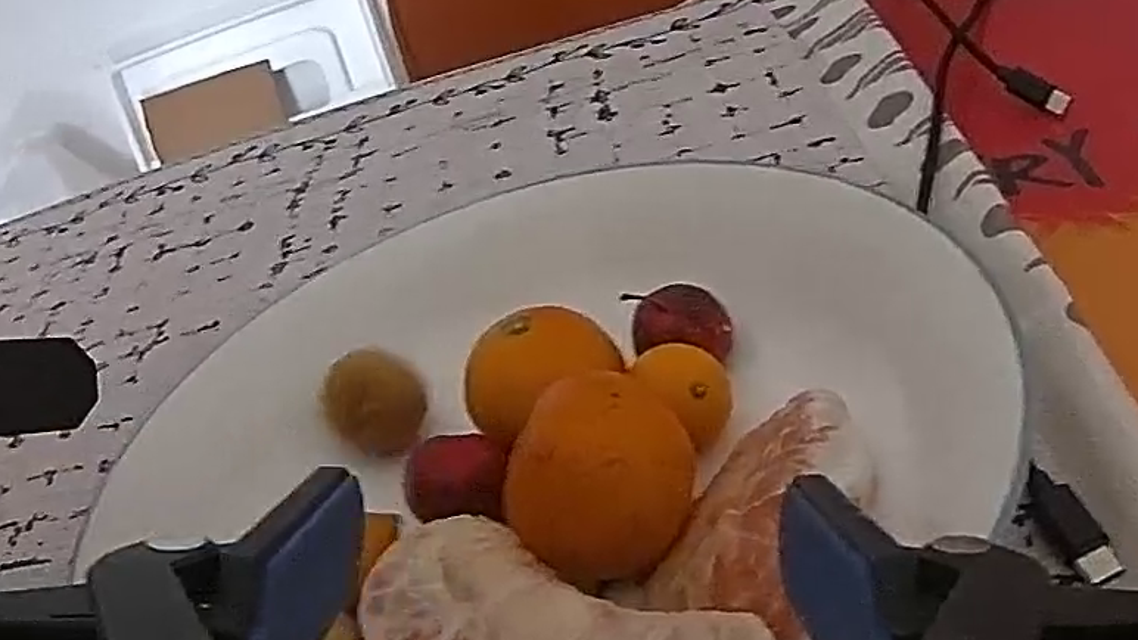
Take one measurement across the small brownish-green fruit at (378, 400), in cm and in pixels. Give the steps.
Actual span ≈ 2.6 cm
Edge pixels: (341, 438), (413, 366)
Span in the image = sqrt((413 - 341)^2 + (438 - 366)^2) = 102 px
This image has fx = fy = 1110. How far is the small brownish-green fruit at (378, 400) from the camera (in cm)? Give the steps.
Depth = focal length * actual span / span in the image = 1110 * 2.6 / 102 = 28.3 cm
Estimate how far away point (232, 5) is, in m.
1.741
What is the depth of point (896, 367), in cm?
22.9
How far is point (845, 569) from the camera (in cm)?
10.3
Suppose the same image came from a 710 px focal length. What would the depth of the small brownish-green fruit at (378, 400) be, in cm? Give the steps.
Depth = focal length * actual span / span in the image = 710 * 2.6 / 102 = 18.1 cm
